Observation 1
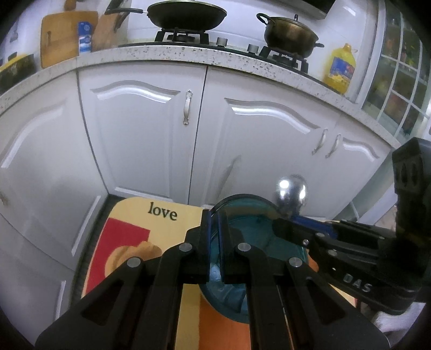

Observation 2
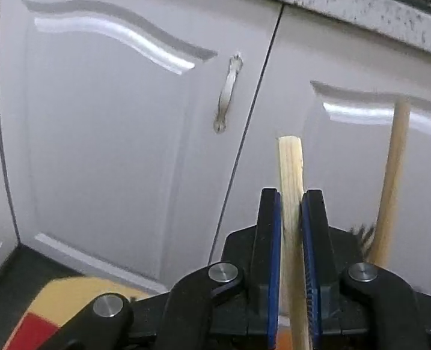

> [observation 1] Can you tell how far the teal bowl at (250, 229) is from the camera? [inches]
The teal bowl at (250, 229) lies at roughly 6.4 inches from the camera.
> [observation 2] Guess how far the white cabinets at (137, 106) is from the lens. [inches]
Along the camera's viewing axis, the white cabinets at (137, 106) are 20.5 inches out.
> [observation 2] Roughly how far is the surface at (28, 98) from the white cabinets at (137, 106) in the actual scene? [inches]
The 3D distance between the surface at (28, 98) and the white cabinets at (137, 106) comes to 8.5 inches.
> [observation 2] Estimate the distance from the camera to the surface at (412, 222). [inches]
The distance between the camera and the surface at (412, 222) comes out to 20.6 inches.
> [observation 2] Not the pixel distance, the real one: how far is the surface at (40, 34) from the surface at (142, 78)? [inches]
The distance from the surface at (40, 34) to the surface at (142, 78) is 7.4 inches.
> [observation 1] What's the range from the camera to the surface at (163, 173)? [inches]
The depth of the surface at (163, 173) is 25.3 inches.
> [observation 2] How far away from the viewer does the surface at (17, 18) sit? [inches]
Looking through the camera, the surface at (17, 18) is about 19.3 inches away.
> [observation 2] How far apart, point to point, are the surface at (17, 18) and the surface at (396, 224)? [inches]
A string stretched from the surface at (17, 18) to the surface at (396, 224) would measure 26.9 inches.
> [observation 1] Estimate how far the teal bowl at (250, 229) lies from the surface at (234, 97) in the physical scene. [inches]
The Euclidean distance from the surface at (234, 97) to the teal bowl at (250, 229) measures 14.6 inches.
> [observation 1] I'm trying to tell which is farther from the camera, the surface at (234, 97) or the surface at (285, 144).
Comparing how far the surface at (234, 97) and the surface at (285, 144) are from the camera, the farther is the surface at (285, 144).
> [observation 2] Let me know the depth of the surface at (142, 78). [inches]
The surface at (142, 78) has a depth from the camera of 19.4 inches.
